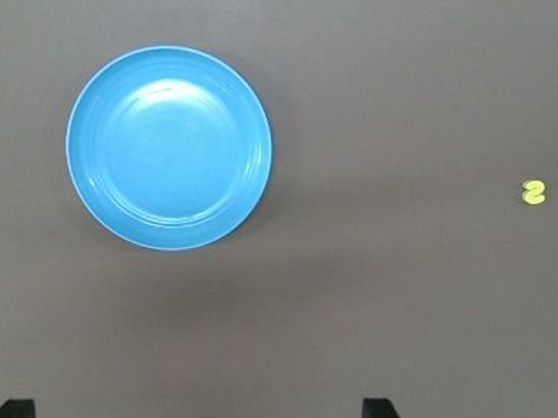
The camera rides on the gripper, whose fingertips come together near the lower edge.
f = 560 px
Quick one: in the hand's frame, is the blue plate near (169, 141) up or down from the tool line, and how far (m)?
Up: 0.087 m
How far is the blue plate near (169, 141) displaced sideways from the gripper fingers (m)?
Left: 0.056 m
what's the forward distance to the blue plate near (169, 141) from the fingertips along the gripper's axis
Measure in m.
0.390 m
